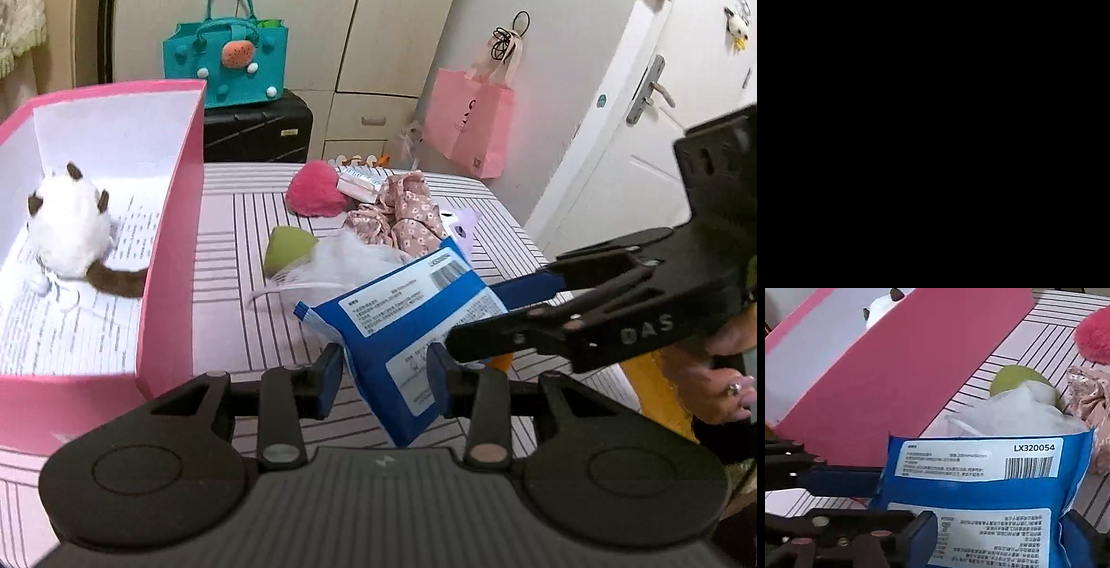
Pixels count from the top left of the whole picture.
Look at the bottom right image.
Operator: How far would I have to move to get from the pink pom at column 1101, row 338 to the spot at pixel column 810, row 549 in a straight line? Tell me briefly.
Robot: Around 25.8 cm.
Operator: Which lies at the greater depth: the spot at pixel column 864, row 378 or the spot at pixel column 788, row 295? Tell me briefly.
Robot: The spot at pixel column 788, row 295 is the more distant one.
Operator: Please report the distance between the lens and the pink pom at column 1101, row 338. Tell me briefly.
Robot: I'd say 25.9 cm.
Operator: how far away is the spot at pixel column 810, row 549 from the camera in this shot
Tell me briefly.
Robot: It's about 9.1 cm away.
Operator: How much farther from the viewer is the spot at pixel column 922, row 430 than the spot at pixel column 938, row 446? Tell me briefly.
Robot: Depth difference is 13.4 cm.
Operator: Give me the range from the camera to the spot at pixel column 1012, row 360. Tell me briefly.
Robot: 33.1 cm, roughly.
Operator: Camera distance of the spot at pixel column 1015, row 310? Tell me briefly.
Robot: That's 35.7 cm.
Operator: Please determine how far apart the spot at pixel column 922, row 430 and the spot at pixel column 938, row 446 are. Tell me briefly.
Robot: About 13.5 cm.
